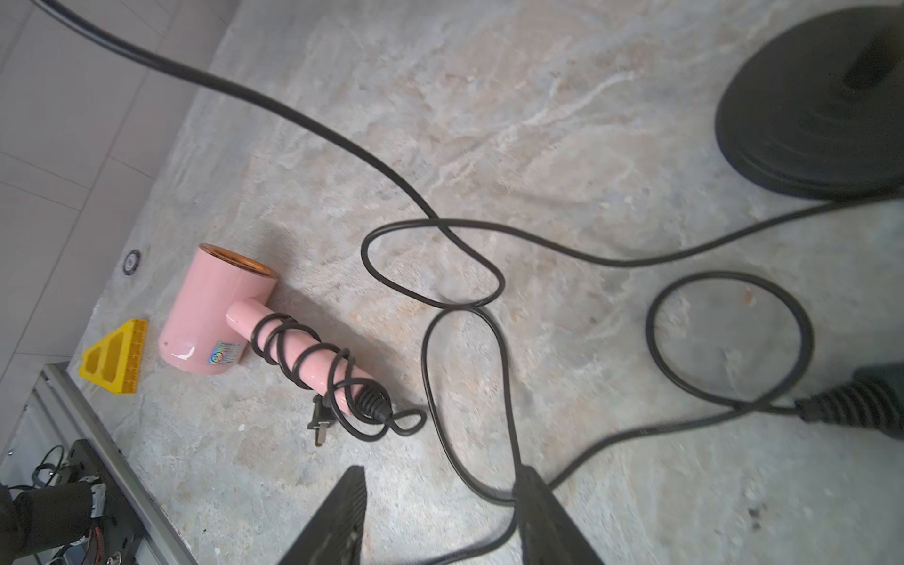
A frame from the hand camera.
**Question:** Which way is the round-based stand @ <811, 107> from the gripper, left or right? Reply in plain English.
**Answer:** To grasp the round-based stand @ <811, 107>, the jaws have to slide right.

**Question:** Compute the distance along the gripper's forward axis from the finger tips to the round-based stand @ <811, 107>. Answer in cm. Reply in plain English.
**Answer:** The fingertips would come level with the round-based stand @ <811, 107> after a forward move of 16cm.

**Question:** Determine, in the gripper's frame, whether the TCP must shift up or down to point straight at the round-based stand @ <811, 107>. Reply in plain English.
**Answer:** In the gripper's frame, the vertical direction toward the round-based stand @ <811, 107> is up.

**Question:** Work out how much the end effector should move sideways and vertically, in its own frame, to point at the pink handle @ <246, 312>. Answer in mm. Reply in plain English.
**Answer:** Aligning the claw with the pink handle @ <246, 312> in the gripper frame takes 189mm to the left and 61mm down.

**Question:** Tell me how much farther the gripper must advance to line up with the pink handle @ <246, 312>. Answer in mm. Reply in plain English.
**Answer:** In the pointing direction, the distance still to close between the jaws and the pink handle @ <246, 312> is 207mm.

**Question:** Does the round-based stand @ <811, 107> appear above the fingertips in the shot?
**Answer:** Yes.

